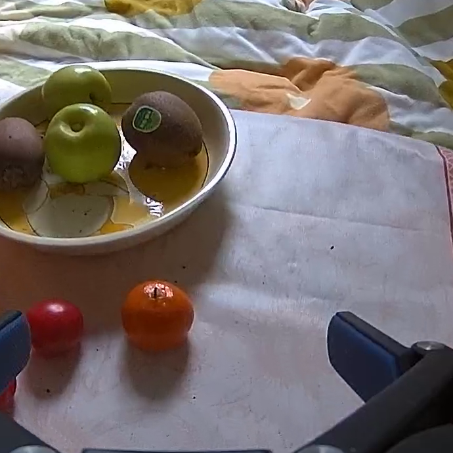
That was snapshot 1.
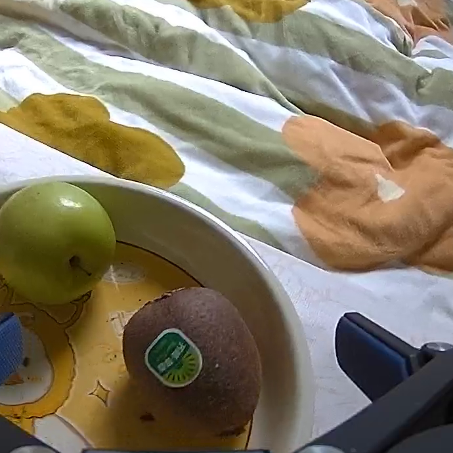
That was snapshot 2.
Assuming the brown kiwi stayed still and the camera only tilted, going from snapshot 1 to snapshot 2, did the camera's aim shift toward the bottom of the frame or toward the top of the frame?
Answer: Toward the top of the frame.
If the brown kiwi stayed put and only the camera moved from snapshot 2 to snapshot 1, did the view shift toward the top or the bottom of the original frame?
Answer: The bottom.
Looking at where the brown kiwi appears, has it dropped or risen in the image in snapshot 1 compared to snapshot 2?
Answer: Risen.
